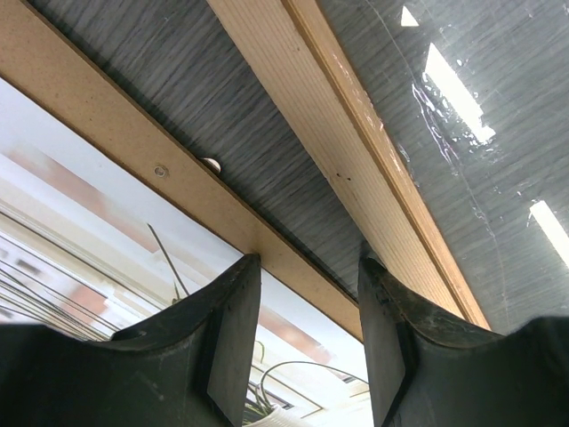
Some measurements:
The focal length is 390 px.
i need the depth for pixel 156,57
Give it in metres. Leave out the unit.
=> 0.115
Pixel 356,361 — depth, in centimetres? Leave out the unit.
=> 18.0
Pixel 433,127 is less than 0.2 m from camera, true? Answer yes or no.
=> yes
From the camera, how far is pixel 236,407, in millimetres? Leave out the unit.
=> 106
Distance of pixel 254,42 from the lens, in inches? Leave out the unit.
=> 4.2
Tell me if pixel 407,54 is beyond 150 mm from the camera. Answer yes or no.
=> no
